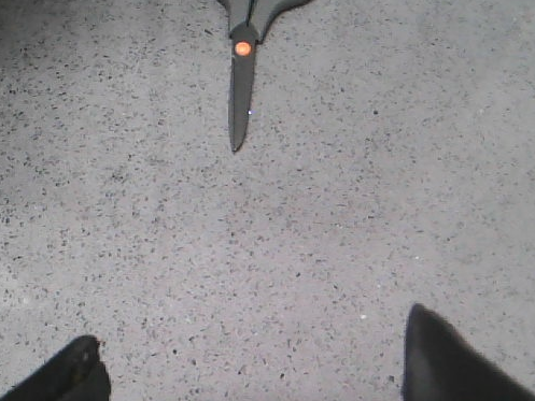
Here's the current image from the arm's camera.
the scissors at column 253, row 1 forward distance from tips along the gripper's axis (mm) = 311
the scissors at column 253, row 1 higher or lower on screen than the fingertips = higher
